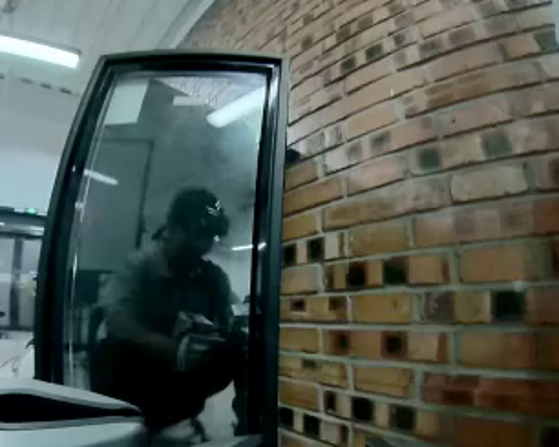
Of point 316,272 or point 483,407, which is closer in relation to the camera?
point 483,407

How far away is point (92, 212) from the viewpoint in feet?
1.37

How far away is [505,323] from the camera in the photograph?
272mm

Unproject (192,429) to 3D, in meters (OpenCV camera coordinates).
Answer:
(-0.140, 0.295, 0.326)

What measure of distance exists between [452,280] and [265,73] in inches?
19.06

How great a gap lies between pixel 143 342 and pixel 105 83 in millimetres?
482

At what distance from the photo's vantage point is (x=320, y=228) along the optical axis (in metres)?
0.55

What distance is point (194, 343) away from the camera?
0.37 metres

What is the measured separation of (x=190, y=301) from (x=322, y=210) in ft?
1.00

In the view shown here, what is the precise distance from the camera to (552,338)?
223mm

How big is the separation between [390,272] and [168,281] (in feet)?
1.13

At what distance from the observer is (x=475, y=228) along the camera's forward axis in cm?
33.8

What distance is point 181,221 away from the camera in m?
0.43

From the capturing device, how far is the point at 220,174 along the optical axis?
1.513ft

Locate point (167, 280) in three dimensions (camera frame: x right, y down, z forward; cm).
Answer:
(-17.0, 7.9, 39.9)

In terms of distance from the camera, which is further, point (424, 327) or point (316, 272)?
point (316, 272)

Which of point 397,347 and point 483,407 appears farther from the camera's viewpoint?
point 397,347

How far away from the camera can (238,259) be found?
0.41 meters

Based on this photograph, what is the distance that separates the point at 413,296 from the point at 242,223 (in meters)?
0.29

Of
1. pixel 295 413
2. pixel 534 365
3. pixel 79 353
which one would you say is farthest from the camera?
pixel 295 413

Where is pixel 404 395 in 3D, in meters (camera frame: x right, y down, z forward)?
(0.191, 0.254, 0.335)

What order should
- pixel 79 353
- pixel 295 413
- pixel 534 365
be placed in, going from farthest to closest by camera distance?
1. pixel 295 413
2. pixel 79 353
3. pixel 534 365

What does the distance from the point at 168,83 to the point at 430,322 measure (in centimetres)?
61.8
